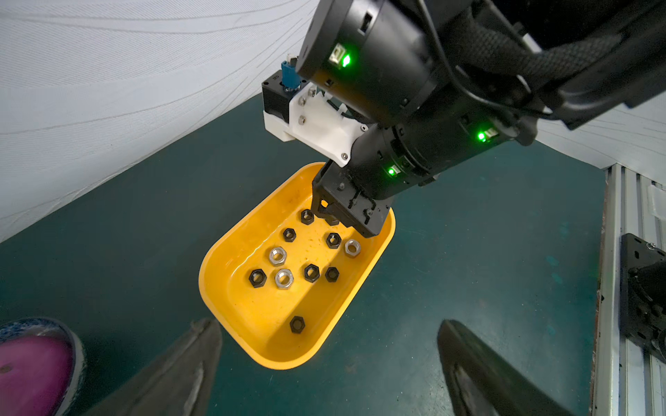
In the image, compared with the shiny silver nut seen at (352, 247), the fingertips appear lower.
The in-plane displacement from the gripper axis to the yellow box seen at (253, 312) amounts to 10 centimeters left and 17 centimeters down.
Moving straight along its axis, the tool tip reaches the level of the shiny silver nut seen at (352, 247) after 23 centimeters.
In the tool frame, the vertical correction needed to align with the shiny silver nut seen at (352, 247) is 13 centimeters down.
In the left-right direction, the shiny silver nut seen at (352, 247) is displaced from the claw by 4 centimeters right.
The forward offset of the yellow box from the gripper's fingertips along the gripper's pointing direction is 14 centimeters.
